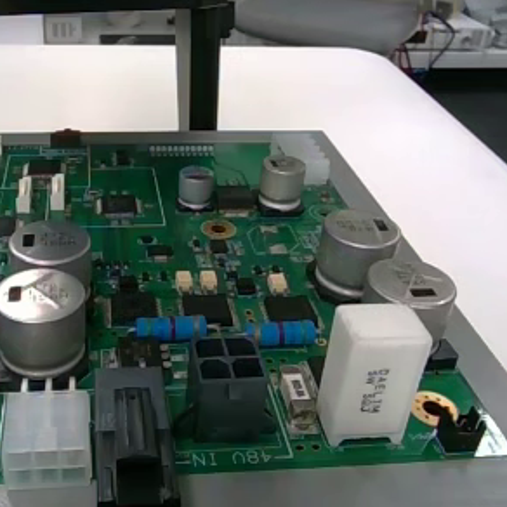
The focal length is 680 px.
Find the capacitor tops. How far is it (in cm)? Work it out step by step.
Location: (46, 299)
Endpoints: (39, 269), (39, 379)
Apparent span = 379 - 269 = 110 px
Real span ≈ 2.2 cm
Distance from the camera = focal length · real span / apparent span = 680 · 2.2 / 110 = 13.6 cm
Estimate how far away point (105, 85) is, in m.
0.70
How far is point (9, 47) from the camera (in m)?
0.80
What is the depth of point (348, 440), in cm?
12.2
